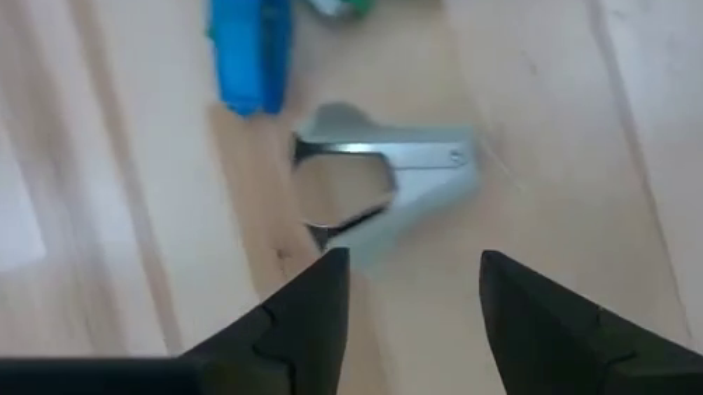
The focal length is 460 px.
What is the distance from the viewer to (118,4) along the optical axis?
17.2 cm

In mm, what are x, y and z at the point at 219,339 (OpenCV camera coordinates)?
(-18, 20, 65)

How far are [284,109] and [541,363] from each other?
0.377ft

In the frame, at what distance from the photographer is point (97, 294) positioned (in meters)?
0.186

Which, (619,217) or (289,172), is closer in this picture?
(619,217)

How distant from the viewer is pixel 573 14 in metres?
0.131

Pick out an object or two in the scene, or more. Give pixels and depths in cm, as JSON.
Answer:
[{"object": "silver stapler remover", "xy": [429, 177], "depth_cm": 12.8}]

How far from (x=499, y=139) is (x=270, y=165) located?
3.05 inches

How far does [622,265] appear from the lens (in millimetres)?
134

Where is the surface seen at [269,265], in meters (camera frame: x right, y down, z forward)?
(-0.029, 0.024, 0.165)

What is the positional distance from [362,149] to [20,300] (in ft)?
0.545

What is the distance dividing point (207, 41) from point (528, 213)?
124 millimetres

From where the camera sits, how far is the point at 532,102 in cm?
13.6

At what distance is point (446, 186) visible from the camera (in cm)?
12.8

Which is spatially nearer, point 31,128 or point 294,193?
point 294,193

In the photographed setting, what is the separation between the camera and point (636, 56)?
12.8cm

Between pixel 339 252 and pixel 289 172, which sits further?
pixel 289 172

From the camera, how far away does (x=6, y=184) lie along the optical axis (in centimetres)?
19.3
